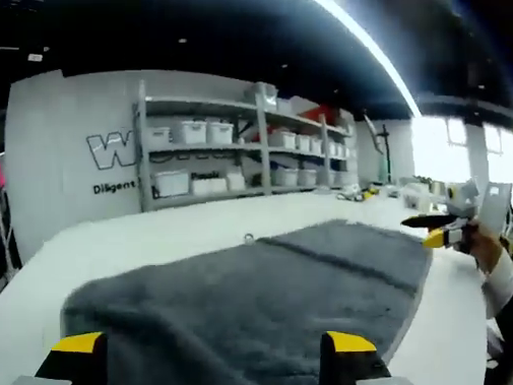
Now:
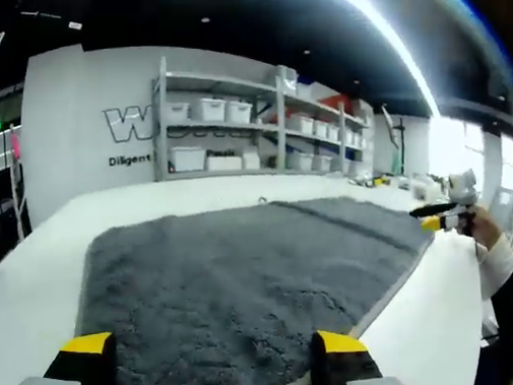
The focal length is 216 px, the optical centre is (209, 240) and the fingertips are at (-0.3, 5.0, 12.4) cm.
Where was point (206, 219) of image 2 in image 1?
[188, 268]
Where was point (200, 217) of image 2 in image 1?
[181, 266]
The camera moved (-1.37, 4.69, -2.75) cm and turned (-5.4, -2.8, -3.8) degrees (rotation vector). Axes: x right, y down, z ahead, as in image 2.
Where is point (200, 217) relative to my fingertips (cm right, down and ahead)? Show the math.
Match in image 1: (181, 266)
Lens distortion: small
Corrected for the turn = (181, 266) rotated by (5.4, 2.8, 3.8) degrees = (191, 244)
Parallax in y = 244 − 217 = 27 px
Pixels from centre = 244 − 240 = 4 px
Depth = (focal length × move down − pixels from centre × move ahead) ÷ parallax = (216 × 4.69 − 4 × (-2.75)) ÷ 27 = (1013.04 − (-11)) ÷ 27 = 1024.04 ÷ 27 = 37.9 cm
Right of the camera = (x − centre x) × depth ÷ focal length = (200 − 209) × 37.9 ÷ 216 = -1.6 cm
Down from the camera = (y − centre y) × depth ÷ focal length = (217 − 240) × 37.9 ÷ 216 = -4.0 cm
Offset = (right, down, depth) − fingertips = (-1.6, -4.0, 37.9) − (-0.3, 5.0, 12.4) = (-1.3, -9.0, 25.5) cm
Would the fingertips close on that exact spot? no
